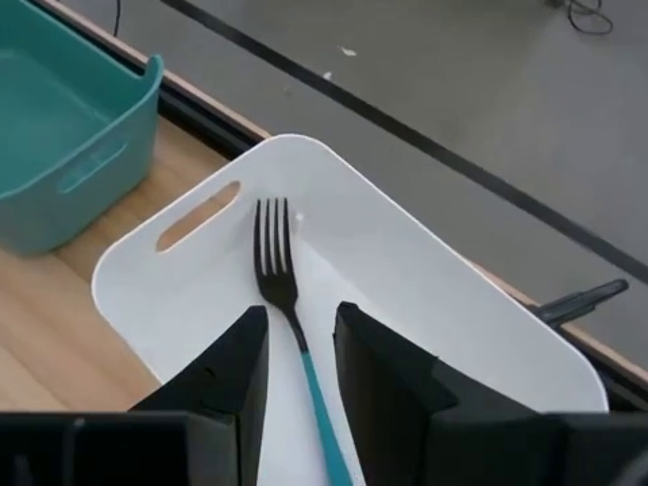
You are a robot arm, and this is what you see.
the white bin @ (429, 285) distance from fingertips (cm) ... 13.8
axial distance tip to the teal-handled fork @ (280, 263) (cm) ... 15.3
